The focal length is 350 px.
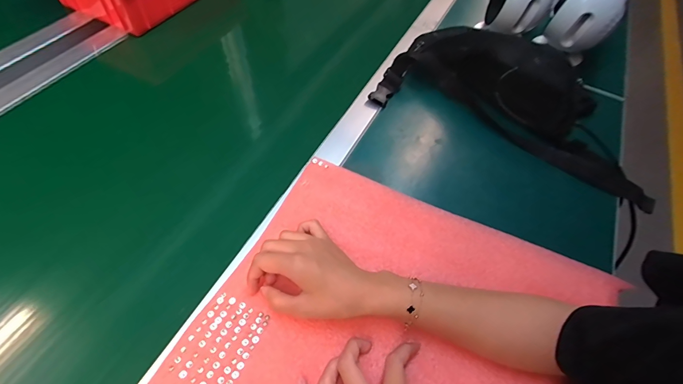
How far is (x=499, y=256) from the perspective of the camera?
1.314ft

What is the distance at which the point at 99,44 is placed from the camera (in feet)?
1.889

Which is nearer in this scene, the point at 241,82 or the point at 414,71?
the point at 414,71

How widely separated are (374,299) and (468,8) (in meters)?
0.712

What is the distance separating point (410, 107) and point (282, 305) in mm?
369

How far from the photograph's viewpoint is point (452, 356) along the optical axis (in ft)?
1.102

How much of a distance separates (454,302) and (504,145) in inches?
11.40

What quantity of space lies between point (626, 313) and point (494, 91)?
1.163 feet

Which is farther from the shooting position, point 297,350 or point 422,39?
point 422,39

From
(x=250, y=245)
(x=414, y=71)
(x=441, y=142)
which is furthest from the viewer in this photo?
(x=414, y=71)

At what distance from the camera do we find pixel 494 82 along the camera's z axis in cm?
52.5

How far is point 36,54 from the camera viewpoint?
1.786 ft

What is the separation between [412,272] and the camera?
382mm

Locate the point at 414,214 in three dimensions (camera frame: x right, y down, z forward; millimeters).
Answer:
(87, 27, 421)

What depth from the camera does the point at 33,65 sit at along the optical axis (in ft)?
1.788

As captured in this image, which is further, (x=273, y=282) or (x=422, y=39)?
(x=422, y=39)

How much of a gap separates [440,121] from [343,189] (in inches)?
8.12

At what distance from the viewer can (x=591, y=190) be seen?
479 mm

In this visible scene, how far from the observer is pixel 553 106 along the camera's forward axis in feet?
1.664

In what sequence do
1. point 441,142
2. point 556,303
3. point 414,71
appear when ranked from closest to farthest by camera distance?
1. point 556,303
2. point 441,142
3. point 414,71

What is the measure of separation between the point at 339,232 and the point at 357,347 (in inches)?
5.01

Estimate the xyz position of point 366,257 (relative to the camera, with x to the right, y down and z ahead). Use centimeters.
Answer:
(2.8, 7.1, 38.5)

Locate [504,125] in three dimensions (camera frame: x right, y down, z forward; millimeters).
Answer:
(244, -99, 529)
